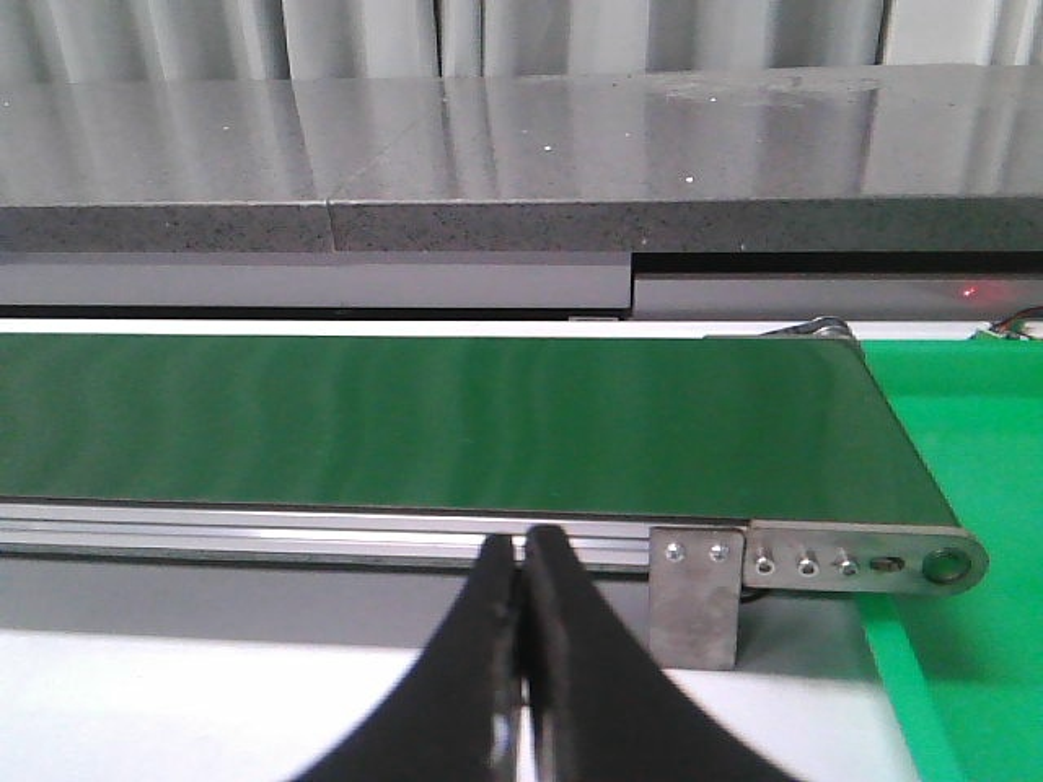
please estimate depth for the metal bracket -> The metal bracket sits about 30 cm away.
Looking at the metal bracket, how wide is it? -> Probably around 3 cm.
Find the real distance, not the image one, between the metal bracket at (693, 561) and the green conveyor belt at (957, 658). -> About 12 cm.
